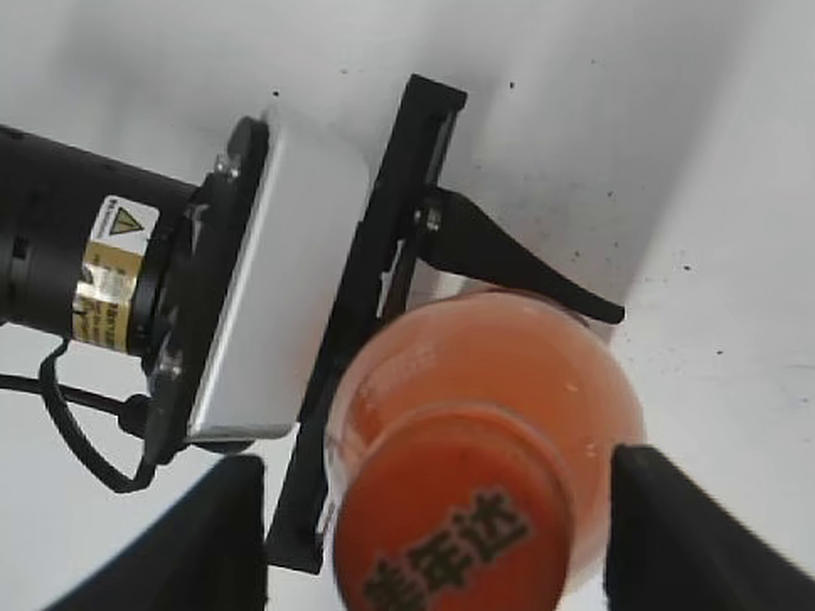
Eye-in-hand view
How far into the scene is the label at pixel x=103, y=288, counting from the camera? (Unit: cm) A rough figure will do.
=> 22 centimeters
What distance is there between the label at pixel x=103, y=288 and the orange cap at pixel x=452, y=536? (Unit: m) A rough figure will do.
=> 0.16 meters
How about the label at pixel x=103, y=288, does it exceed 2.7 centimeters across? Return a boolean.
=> false
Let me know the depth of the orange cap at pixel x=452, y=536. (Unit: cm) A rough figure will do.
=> 9 centimeters
